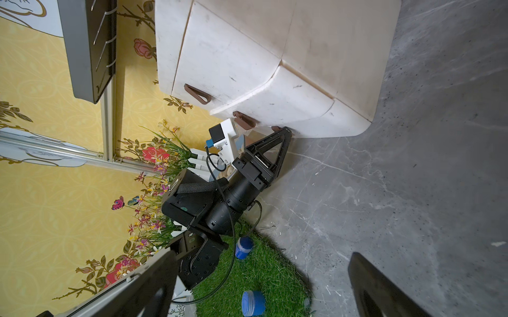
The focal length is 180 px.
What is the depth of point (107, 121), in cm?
62.7
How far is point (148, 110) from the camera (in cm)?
62.9
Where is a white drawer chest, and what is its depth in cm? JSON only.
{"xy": [275, 54], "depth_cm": 15.2}
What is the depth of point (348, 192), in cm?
24.1
